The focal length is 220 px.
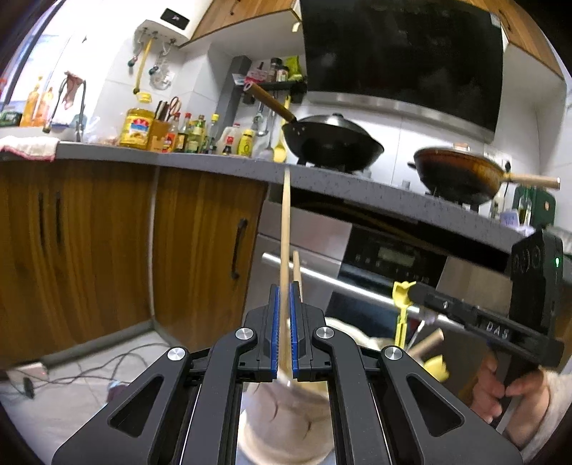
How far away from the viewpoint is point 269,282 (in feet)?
1.611

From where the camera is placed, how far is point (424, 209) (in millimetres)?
306

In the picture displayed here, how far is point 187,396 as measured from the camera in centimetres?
5.5

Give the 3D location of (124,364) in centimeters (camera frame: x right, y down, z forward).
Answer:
(-63.7, 50.4, 58.3)

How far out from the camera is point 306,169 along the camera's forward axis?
393mm

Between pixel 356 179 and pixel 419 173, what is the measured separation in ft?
1.241

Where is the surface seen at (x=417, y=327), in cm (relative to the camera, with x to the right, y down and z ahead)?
(25.6, 17.7, 34.8)

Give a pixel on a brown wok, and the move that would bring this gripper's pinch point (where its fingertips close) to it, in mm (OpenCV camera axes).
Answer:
[461, 172], offset (449, -199, 283)

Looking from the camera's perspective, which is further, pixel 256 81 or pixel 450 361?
pixel 256 81

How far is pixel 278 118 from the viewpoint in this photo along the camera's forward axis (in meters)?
1.035

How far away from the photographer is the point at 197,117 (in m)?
1.023

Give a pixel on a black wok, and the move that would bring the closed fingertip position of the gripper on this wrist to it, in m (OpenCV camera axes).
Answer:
(333,143), offset (0.135, -0.303, 0.458)

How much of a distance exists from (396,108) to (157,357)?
1.476m

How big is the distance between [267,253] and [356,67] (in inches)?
34.09

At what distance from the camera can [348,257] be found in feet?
1.332

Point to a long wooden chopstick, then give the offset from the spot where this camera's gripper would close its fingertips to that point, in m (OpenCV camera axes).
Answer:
(285, 229), offset (0.000, -0.040, 0.028)

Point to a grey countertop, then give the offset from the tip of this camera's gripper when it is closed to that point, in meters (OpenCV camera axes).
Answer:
[215,166], offset (-0.173, -0.204, 0.367)

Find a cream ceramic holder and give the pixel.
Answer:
(286, 426)

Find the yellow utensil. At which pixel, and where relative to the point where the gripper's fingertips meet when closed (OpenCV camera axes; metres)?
(401, 315), offset (0.109, 0.040, 0.049)

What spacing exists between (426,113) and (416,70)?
196 mm

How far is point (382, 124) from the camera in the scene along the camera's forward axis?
827 mm

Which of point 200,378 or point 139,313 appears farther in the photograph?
point 139,313

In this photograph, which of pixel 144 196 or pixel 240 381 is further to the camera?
pixel 144 196
